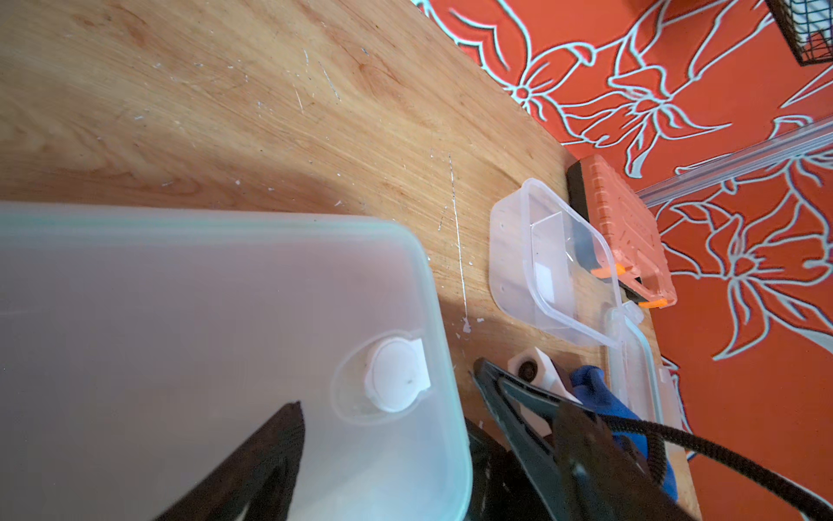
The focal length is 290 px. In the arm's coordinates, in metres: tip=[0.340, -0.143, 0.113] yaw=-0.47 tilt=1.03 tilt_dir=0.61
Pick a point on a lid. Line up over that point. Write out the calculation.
Lid: pixel (178, 321)
Spot straight below the gripper: (313, 400)
Error right in the image ≈ -0.072 m
Error up in the image ≈ 0.035 m
Image right, in the arm's axes = (cos(yaw), sin(yaw)) = (cos(-0.47), sin(-0.47)) = (0.892, -0.453)
Image up, in the arm's axes = (-sin(yaw), cos(yaw)) = (0.453, 0.892)
Move = error right × image right + error up × image up = -0.072 × (0.892, -0.453) + 0.035 × (0.453, 0.892) = (-0.048, 0.064) m
Target = tip + move = (0.340, -0.143) + (-0.048, 0.064) = (0.292, -0.079) m
Distance to move = √((-0.048)² + 0.064²) = 0.080 m
Lined up to begin with (within 0.02 m)? 0.080 ≥ 0.02, so no
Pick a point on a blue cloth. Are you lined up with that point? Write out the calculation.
Blue cloth: pixel (591, 391)
Spot straight below the gripper: (313, 400)
Error right in the image ≈ 0.279 m
Error up in the image ≈ -0.001 m
Image right, in the arm's axes = (cos(yaw), sin(yaw)) = (cos(-0.47), sin(-0.47)) = (0.892, -0.453)
Image up, in the arm's axes = (-sin(yaw), cos(yaw)) = (0.453, 0.892)
Move = error right × image right + error up × image up = 0.279 × (0.892, -0.453) + (-0.001) × (0.453, 0.892) = (0.248, -0.127) m
Target = tip + move = (0.340, -0.143) + (0.248, -0.127) = (0.588, -0.270) m
Distance to move = √(0.248² + (-0.127)²) = 0.279 m
Lined up (within 0.02 m)? 0.279 ≥ 0.02, so no
